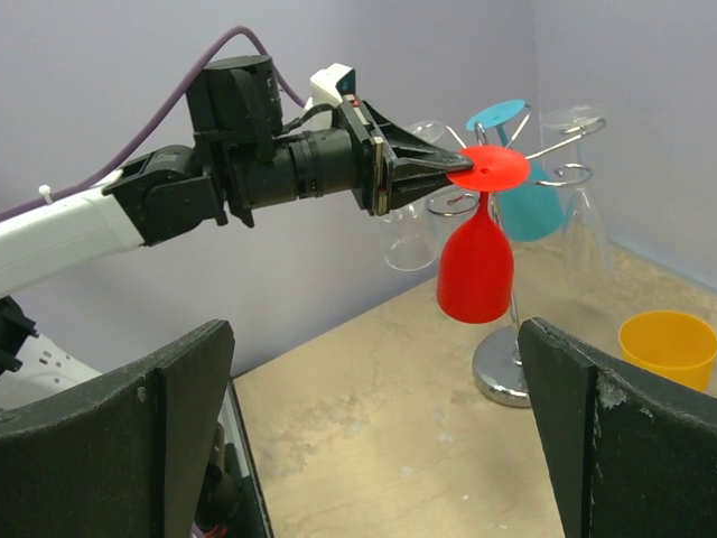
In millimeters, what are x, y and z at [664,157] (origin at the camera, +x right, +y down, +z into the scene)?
(456, -166, 702)

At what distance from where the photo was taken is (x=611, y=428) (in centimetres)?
8.9

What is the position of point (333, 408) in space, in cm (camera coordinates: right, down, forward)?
(-3.8, 21.3, 74.1)

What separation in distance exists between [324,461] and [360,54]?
60.7 centimetres

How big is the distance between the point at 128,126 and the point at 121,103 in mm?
30

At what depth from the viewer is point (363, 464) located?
2.114 ft

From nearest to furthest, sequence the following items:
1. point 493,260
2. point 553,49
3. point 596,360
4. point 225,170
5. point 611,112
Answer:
point 596,360 < point 225,170 < point 493,260 < point 611,112 < point 553,49

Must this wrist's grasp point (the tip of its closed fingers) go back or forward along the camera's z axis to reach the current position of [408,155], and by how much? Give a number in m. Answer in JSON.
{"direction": "forward", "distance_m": 0.280}

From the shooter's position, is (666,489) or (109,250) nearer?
(666,489)

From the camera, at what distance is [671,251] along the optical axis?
0.76m

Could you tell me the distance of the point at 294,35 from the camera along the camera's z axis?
715mm

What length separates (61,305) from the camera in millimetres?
751

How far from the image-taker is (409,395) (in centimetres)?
71.7

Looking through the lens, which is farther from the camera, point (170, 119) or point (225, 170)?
point (170, 119)

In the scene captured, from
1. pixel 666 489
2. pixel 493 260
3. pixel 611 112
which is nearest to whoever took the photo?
pixel 666 489

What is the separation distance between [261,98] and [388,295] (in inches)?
24.80

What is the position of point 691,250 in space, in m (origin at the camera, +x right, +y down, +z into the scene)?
(0.513, -0.028, 0.721)

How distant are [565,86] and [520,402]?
55.3cm

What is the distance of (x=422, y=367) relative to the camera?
0.75 m

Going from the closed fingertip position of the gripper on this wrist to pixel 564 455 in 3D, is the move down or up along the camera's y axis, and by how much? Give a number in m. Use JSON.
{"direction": "down", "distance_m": 0.026}

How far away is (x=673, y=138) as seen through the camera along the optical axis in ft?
2.22

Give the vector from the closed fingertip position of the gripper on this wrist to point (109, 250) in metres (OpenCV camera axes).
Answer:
(-0.211, -0.033, 0.261)

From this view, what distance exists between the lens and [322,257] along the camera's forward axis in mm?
879

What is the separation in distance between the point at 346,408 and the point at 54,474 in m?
0.69

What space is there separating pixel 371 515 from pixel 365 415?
6.09 inches

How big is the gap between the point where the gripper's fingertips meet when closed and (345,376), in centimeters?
66.1
